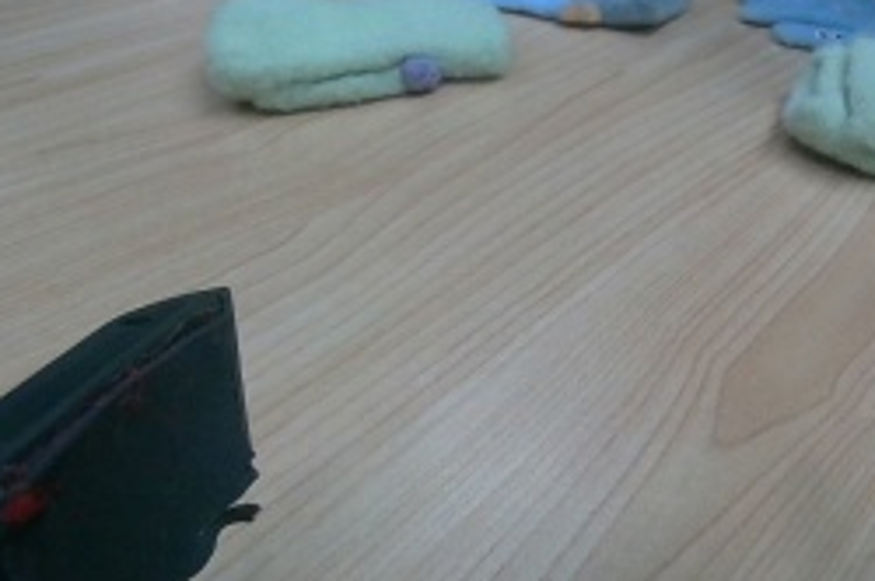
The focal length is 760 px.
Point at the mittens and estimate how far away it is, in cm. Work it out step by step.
Position in the image: (348, 47)
Endpoints: (208, 50), (509, 50)
Span in the image = 509 - 208 = 301 px
True span ≈ 10.8 cm
Distance from the camera = focal length · true span / span in the image = 760 · 10.8 / 301 = 27.3 cm
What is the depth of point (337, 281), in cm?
19.9
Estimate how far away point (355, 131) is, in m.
0.26
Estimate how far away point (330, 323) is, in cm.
18.7
